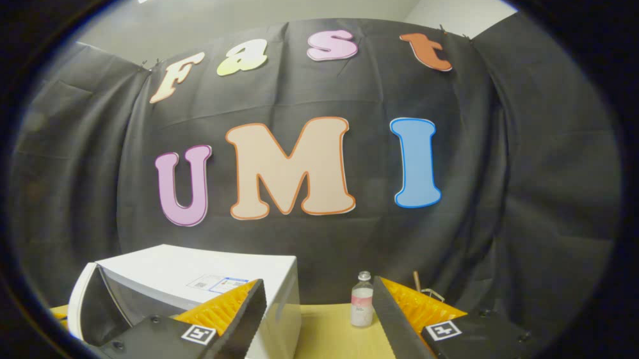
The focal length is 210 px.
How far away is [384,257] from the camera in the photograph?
543 mm

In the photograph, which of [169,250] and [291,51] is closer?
[169,250]

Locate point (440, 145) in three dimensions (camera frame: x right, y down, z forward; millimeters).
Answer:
(389, -132, 573)

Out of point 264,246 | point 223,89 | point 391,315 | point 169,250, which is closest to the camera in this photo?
point 391,315

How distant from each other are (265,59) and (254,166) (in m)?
0.495

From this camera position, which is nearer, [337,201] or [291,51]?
[337,201]

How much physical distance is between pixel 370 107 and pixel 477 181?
463 millimetres

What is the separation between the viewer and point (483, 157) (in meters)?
0.564

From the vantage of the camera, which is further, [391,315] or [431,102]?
[431,102]

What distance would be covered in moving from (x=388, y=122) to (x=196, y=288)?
2.155 ft

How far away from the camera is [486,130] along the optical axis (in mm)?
569

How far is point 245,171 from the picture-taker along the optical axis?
0.580 m

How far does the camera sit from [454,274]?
1.782 feet

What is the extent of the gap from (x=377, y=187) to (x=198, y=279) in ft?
1.640

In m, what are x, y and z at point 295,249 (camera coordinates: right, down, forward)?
(-0.068, 0.224, 0.550)

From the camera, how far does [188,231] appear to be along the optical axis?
57.8 cm

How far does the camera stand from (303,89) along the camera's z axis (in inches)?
24.26

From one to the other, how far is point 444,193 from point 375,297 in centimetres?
55.5

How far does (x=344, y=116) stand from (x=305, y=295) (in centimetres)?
63.2

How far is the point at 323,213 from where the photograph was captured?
556 millimetres

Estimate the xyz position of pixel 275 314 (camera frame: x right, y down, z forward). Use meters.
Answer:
(-0.064, 0.216, 0.227)

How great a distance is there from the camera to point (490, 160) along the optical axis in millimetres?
568

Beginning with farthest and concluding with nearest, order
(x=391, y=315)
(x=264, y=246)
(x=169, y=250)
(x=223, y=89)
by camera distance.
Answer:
(x=223, y=89)
(x=264, y=246)
(x=169, y=250)
(x=391, y=315)
